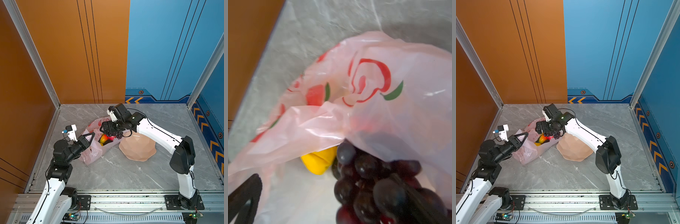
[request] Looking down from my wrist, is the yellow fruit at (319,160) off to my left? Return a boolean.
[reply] True
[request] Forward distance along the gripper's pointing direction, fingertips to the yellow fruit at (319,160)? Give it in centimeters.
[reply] 10.5
